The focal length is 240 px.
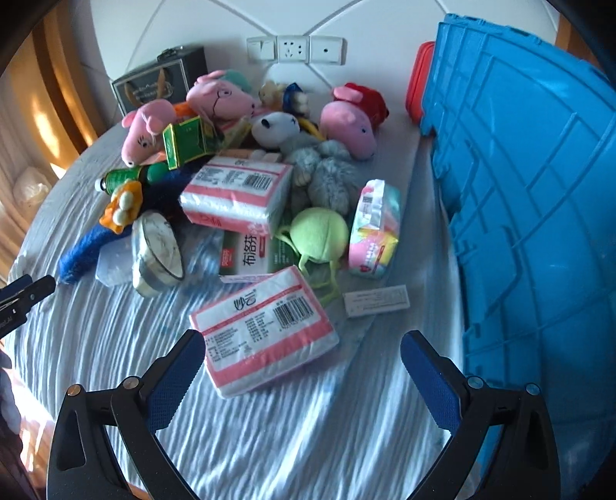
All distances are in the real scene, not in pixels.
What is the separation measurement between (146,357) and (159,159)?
0.281 m

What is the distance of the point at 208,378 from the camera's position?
212 millimetres

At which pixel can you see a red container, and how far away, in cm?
[417,88], 42.2 cm

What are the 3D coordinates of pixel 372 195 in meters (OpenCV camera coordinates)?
(0.071, -0.069, 0.243)

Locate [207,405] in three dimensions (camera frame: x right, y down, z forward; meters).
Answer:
(-0.104, 0.153, 0.197)

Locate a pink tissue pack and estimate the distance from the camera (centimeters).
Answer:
(265, 330), 19.6 centimeters

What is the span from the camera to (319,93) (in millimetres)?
581

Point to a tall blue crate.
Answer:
(531,200)

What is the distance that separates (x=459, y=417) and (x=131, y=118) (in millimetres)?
503

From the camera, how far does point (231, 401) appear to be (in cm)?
20.3

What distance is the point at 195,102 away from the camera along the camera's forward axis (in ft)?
1.074

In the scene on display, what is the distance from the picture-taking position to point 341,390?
211mm

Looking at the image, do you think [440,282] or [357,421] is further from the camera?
[440,282]

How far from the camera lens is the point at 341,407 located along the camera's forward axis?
20.2cm

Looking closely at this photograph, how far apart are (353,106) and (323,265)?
0.305 meters

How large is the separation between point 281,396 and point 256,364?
59mm

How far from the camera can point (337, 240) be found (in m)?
0.262

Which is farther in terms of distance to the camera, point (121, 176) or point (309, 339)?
point (121, 176)

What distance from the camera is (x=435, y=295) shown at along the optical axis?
264 millimetres

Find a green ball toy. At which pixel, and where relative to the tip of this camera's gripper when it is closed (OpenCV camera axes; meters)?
(317,234), offset (0.011, -0.063, 0.129)
